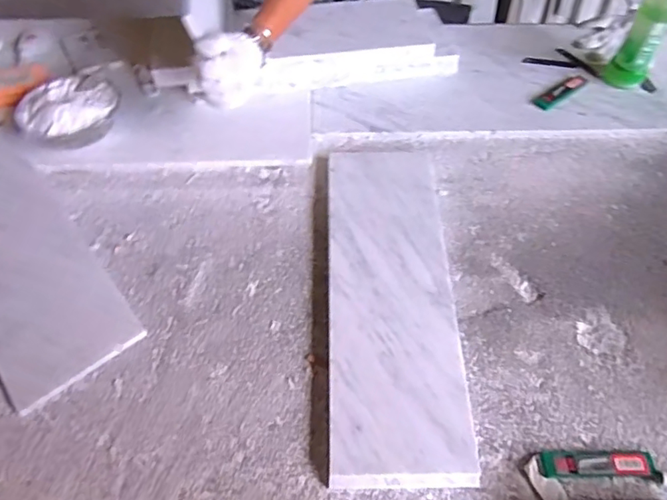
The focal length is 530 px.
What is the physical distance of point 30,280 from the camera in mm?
703

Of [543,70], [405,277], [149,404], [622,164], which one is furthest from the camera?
[543,70]

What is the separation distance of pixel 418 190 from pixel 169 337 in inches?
15.56

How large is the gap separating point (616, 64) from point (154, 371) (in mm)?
891

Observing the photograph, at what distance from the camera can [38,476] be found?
565mm

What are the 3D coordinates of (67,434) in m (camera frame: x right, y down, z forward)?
(-0.289, 0.200, 0.590)

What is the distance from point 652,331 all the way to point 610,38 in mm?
615

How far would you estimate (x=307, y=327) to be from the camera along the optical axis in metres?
0.66

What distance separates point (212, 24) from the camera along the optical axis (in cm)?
74.9

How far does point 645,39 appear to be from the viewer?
2.779 feet

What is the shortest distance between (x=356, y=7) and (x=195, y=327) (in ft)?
2.10

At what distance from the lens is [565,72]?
0.94m

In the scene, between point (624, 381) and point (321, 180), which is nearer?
point (624, 381)

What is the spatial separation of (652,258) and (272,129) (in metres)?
0.62

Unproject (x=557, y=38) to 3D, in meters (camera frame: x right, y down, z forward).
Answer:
(0.434, -0.410, 1.013)

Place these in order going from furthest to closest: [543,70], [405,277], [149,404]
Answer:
[543,70]
[405,277]
[149,404]

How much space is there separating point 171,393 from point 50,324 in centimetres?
19.1

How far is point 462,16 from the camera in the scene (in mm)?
1294

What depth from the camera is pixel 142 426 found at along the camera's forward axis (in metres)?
0.59

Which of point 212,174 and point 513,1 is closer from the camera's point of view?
point 212,174

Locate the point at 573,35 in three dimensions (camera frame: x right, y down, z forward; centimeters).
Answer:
(46.9, -41.9, 101.8)

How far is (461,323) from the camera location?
663 mm
